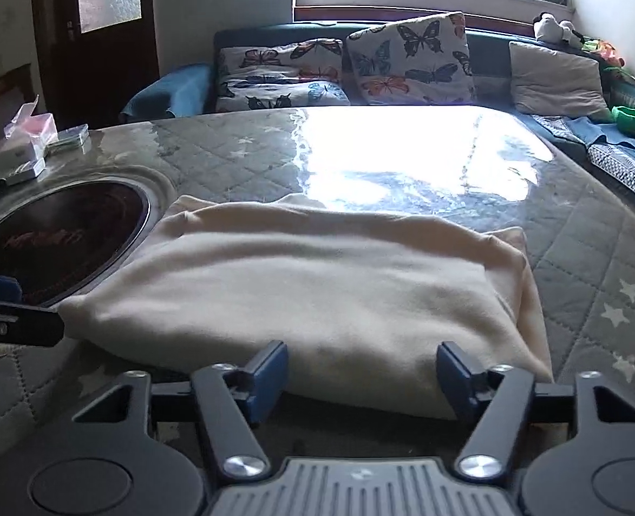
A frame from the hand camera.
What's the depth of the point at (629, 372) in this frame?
0.181 m
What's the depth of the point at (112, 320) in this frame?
0.203 m
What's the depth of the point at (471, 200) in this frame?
0.348 m
